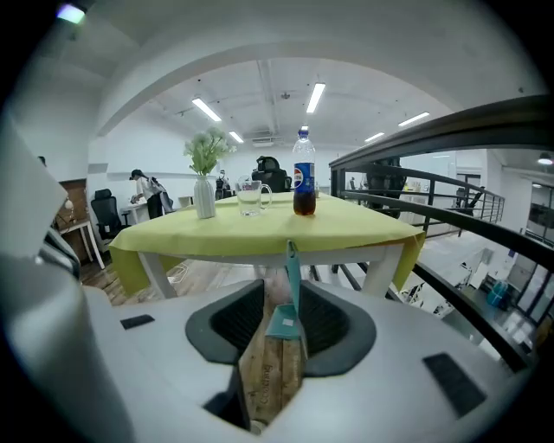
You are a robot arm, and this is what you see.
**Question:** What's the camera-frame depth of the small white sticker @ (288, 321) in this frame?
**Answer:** Somewhere near 71.6 cm.

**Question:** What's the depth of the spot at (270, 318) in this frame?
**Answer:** Somewhere near 74.0 cm.

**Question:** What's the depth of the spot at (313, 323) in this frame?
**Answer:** Somewhere near 7.5 cm.

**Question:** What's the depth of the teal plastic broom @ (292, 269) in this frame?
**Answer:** Somewhere near 20.3 cm.

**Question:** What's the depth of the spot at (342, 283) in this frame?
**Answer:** Somewhere near 89.1 cm.

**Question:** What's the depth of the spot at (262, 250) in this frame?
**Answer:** Somewhere near 21.6 cm.

